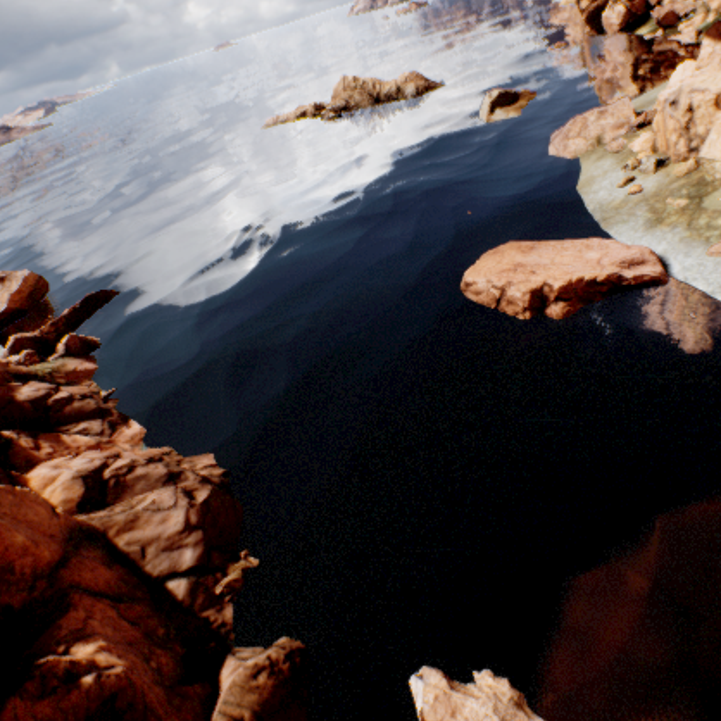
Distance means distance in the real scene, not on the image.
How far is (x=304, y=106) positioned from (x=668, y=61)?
1234 inches

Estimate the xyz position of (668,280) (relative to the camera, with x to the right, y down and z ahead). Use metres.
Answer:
(7.86, -2.08, 13.40)

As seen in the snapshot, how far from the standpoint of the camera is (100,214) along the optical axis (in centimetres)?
3974

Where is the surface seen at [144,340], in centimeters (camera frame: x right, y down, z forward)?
(-761, -82, 2022)

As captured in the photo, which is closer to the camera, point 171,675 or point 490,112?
point 171,675

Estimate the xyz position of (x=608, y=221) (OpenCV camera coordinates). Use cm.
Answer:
(783, -443, 1658)

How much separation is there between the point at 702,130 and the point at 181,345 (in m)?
17.8

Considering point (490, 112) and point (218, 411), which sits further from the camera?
point (490, 112)

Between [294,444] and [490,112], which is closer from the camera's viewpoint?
[294,444]

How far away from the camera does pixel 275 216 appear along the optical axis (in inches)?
1080

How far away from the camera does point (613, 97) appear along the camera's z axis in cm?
2673

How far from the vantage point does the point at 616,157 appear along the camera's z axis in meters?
19.4

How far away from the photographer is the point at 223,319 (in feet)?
64.2

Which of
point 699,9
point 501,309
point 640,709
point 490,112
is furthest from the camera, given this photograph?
point 699,9

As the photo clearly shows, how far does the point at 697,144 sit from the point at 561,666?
15.5 m

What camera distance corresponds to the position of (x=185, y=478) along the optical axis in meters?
12.0

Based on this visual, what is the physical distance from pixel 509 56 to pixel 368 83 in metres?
12.7

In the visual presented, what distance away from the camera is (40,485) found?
11.4 metres

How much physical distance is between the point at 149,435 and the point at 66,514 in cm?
509

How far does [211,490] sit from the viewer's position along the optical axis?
11809mm

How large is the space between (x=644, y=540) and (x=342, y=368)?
27.8 feet

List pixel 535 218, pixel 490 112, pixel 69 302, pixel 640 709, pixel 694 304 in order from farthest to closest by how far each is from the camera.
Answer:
pixel 490 112 > pixel 69 302 > pixel 535 218 > pixel 694 304 > pixel 640 709

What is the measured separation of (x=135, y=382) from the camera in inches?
705
